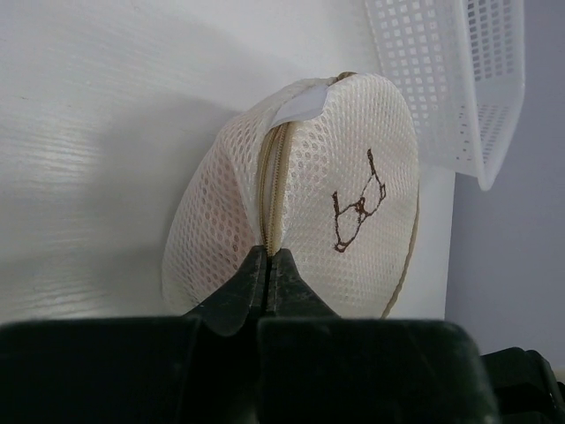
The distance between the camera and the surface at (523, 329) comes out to 60.2 centimeters.
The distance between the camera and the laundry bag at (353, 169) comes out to 18.4 centimeters.
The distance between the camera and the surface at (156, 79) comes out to 20.5 centimeters.
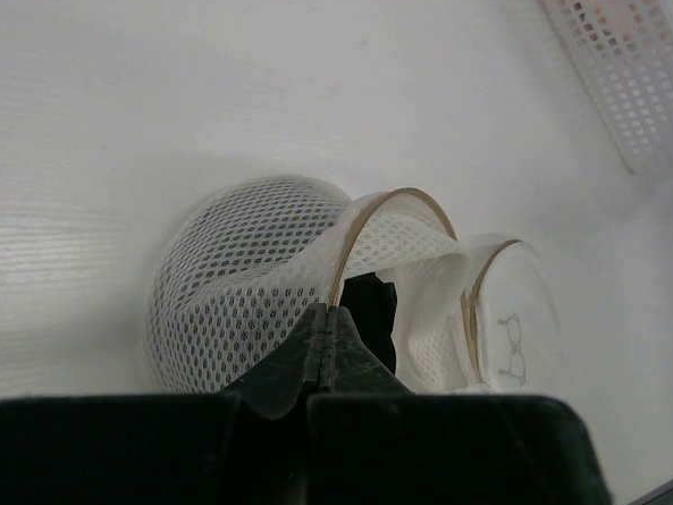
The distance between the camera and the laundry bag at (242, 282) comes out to 18.8 centimeters.
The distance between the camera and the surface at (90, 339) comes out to 22.5 centimeters.
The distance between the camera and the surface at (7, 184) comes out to 21.4 centimeters.
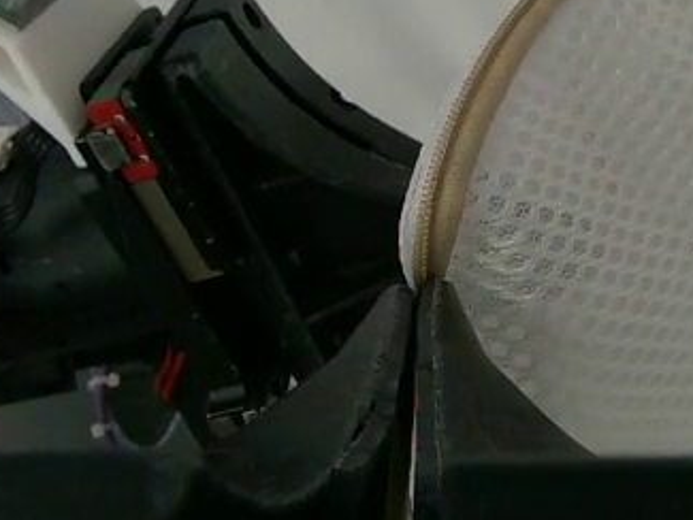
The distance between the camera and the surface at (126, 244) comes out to 19.6 centimeters.
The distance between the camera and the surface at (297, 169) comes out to 19.0 centimeters.
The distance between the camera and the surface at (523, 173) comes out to 14.8 centimeters.
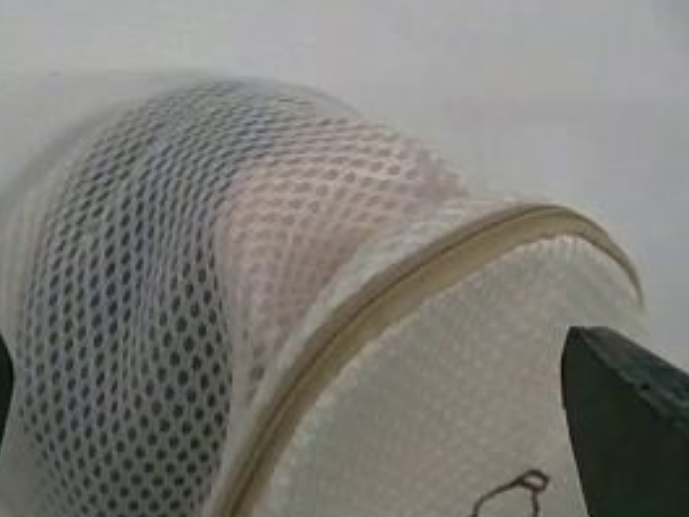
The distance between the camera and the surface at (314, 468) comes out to 20.8 centimeters.
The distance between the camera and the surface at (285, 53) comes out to 36.1 centimeters.
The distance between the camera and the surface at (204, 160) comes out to 25.8 centimeters.
